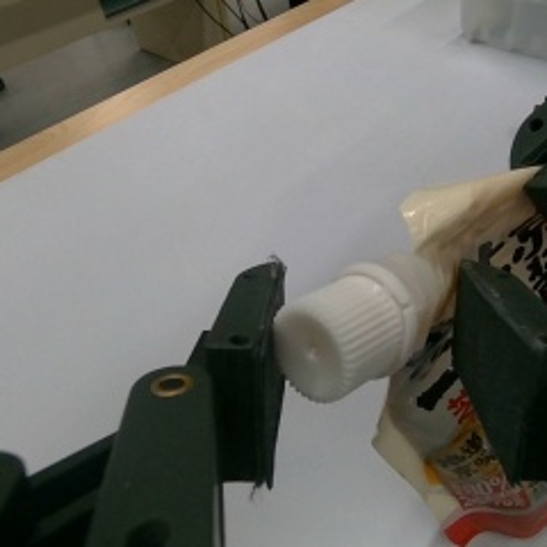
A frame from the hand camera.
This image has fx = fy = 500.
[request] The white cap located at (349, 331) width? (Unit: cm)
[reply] 3cm
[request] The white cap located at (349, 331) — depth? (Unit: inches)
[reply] 4in
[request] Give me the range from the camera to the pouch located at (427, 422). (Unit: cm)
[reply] 13cm
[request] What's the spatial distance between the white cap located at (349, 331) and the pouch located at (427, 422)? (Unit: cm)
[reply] 5cm
